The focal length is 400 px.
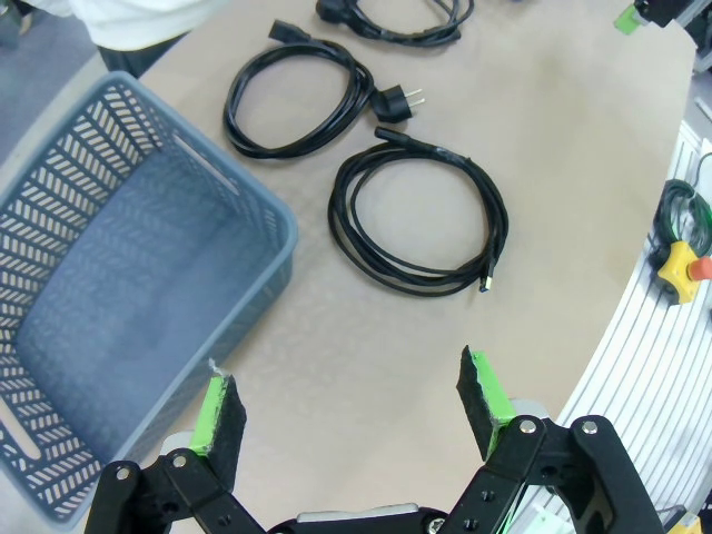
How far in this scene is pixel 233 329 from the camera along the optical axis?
271 millimetres

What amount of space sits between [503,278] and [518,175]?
11.7 cm

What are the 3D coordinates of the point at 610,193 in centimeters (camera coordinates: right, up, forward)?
(30.2, 9.6, 41.2)

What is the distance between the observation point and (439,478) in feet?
1.137

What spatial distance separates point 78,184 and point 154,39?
24.3cm

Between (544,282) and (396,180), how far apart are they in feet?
0.604

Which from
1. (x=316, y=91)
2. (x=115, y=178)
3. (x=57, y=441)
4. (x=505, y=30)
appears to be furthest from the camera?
(x=505, y=30)

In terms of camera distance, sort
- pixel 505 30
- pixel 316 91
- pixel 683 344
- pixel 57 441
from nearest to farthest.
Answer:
pixel 57 441
pixel 316 91
pixel 505 30
pixel 683 344

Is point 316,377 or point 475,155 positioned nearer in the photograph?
point 316,377

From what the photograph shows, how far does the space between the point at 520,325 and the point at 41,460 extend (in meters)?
0.467

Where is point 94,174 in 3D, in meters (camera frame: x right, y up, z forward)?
(-0.250, 0.094, 0.317)

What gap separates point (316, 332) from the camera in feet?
1.185

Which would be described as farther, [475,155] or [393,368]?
[475,155]

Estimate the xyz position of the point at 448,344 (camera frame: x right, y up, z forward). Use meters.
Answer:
(0.085, -0.067, 0.369)

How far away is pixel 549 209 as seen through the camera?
400mm

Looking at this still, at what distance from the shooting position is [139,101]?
0.275 meters

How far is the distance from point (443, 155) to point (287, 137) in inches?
6.22

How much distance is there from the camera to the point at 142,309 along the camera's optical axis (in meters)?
0.348

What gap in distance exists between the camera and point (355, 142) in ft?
1.294

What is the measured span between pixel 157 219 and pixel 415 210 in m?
0.255

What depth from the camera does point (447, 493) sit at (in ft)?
1.131

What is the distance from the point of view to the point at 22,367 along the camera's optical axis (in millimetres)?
316
